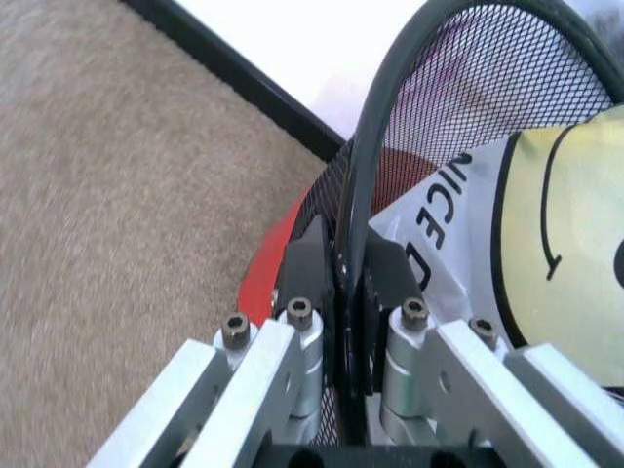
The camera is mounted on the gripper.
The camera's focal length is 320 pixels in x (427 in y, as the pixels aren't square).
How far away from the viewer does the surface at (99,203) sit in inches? About 13.8 inches.
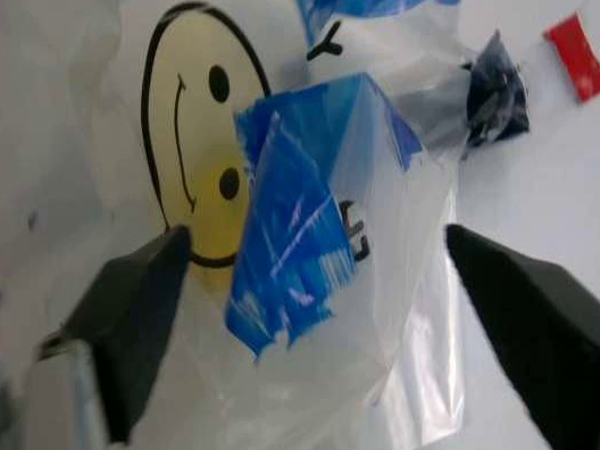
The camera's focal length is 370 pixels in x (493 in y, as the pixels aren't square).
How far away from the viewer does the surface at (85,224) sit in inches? About 12.7 inches.
